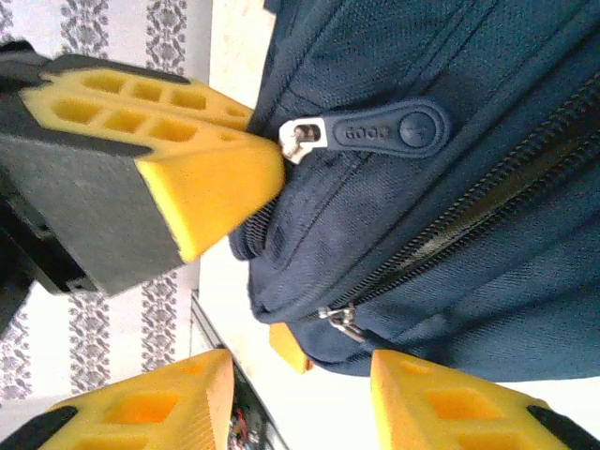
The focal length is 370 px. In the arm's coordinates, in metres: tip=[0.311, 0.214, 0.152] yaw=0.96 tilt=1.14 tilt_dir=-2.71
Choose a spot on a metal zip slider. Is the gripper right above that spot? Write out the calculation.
Metal zip slider: at (339, 322)
Spot straight below the gripper: (442, 341)
Error right in the picture ≈ -0.023 m
Error up in the picture ≈ 0.003 m
Picture right, in the arm's axes = (cos(yaw), sin(yaw)) = (cos(0.96), sin(0.96)) = (0.574, 0.819)
Picture up, in the arm's axes = (-sin(yaw), cos(yaw)) = (-0.819, 0.574)
Move = error right * picture right + error up * picture up = -0.023 * (0.574, 0.819) + 0.003 * (-0.819, 0.574) = (-0.016, -0.017) m
Target = tip + move = (0.311, 0.214) + (-0.016, -0.017) = (0.295, 0.197) m
Length of the move = sqrt((-0.016)^2 + (-0.017)^2) = 0.023 m
Lined up (within 0.02 m)? 0.023 >= 0.02, so no
